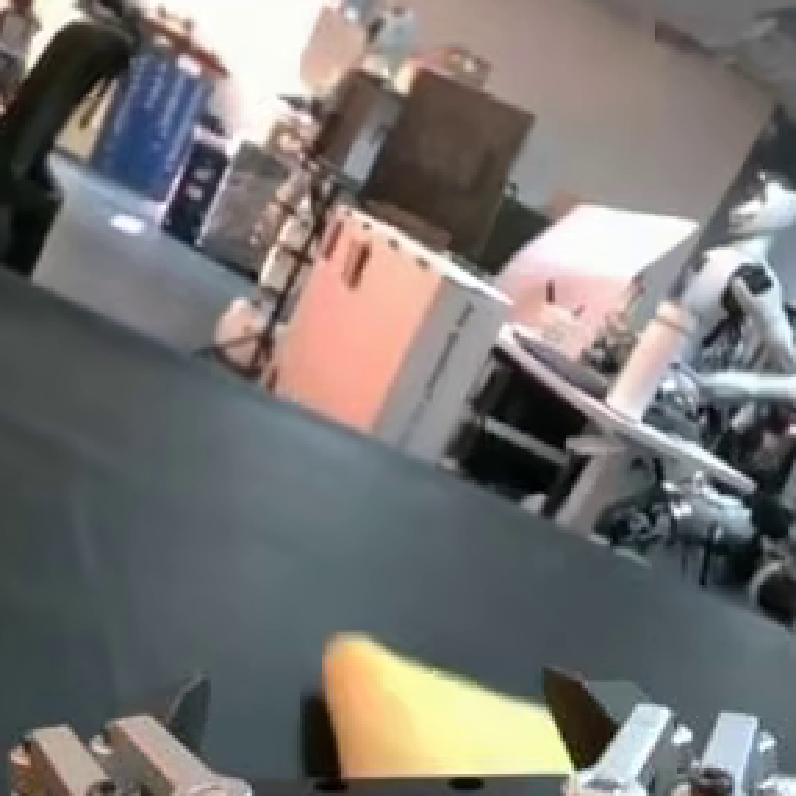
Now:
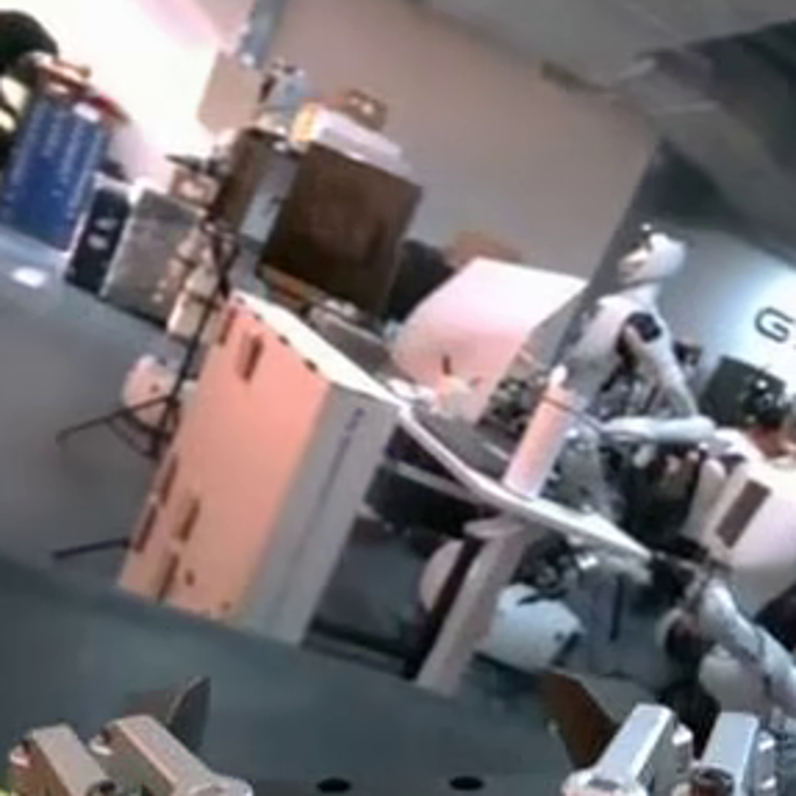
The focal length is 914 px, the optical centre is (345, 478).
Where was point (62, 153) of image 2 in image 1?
[162, 106]
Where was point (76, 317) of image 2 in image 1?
[171, 262]
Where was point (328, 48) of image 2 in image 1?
[433, 5]
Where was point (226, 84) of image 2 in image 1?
[328, 39]
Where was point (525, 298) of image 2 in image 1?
[633, 238]
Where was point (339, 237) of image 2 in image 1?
[446, 165]
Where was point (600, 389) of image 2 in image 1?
[702, 344]
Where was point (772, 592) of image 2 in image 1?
out of view
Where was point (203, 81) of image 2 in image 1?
[306, 36]
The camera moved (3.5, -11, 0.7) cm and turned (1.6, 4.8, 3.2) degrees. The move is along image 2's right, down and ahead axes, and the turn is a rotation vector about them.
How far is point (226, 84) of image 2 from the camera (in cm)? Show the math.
In image 1: (328, 39)
Lens distortion: small
Corrected for the turn = (328, 39) rotated by (-1.6, -4.8, -3.2) degrees = (228, 71)
Shift in y = 71 - 84 = -13 px
Pixels from centre = 71 - 478 = -407 px
Depth = (focal length · move down - pixels from centre · move ahead) / shift = (914 · (-11) - (-407) · 0.7) / (-13) = (-10054 - (-284.9)) / (-13) = -9769.1 / (-13) = 751.5 cm
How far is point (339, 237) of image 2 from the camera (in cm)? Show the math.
In image 1: (446, 165)
Lens distortion: small
Corrected for the turn = (446, 165) rotated by (-1.6, -4.8, -3.2) degrees = (352, 192)
Shift in y = 192 - 237 = -45 px
Pixels from centre = 192 - 478 = -286 px
Depth = (focal length · move down - pixels from centre · move ahead) / shift = (914 · (-11) - (-286) · 0.7) / (-45) = (-10054 - (-200.2)) / (-45) = -9853.8 / (-45) = 219.0 cm
